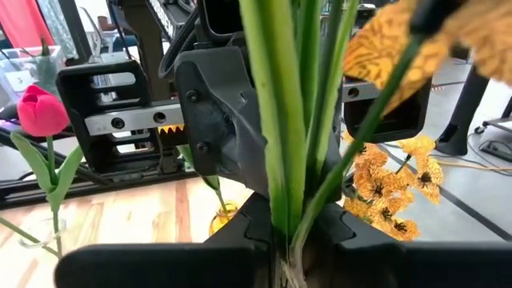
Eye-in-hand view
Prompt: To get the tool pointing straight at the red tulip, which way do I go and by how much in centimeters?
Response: Left by 19.4 centimetres / up by 0.8 centimetres

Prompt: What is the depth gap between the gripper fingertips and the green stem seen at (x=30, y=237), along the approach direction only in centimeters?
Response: ~15.3 centimetres

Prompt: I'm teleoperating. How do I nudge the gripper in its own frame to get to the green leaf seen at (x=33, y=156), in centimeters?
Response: Left by 22.7 centimetres / down by 4.0 centimetres / forward by 12.8 centimetres

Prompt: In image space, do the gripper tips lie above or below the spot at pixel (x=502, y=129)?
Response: Below

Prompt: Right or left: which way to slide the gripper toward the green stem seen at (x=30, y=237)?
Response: Left

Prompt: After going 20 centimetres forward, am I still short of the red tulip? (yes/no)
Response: No

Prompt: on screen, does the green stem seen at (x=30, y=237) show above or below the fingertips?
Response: Below

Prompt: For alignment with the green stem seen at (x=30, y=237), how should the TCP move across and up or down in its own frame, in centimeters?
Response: Left by 28.6 centimetres / down by 15.5 centimetres

